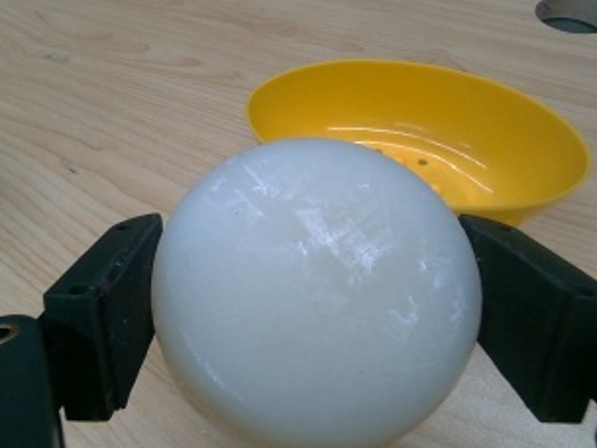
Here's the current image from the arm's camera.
Compared with the yellow bowl at (488, 128), is the point at (120, 384) closer to the camera? (yes/no)
=> yes
Compared with the point at (482, 293), is the point at (542, 195) closer to the camera? (yes/no)
=> no
Compared with the point at (211, 46), is the white ball at (319, 297) closer to the camera? (yes/no)
=> yes
